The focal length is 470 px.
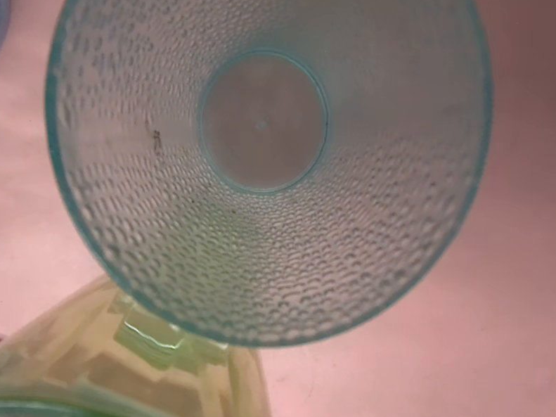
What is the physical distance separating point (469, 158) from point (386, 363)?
0.149m

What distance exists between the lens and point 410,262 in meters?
0.094

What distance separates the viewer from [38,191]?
0.652ft

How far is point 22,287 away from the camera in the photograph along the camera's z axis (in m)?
0.204

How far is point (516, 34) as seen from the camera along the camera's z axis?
0.649 feet

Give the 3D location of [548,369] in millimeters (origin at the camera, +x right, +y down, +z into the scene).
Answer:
(123, 70, 222)

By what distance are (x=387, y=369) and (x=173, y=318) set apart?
6.08 inches

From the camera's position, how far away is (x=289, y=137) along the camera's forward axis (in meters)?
0.197

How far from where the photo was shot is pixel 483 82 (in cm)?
8.6

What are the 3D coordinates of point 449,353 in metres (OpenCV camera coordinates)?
(0.077, 0.062, 0.218)

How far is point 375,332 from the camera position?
8.47 inches

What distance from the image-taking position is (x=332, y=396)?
219 mm

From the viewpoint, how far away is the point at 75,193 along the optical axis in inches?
3.41

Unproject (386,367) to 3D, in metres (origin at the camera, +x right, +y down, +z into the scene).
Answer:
(0.050, 0.069, 0.218)
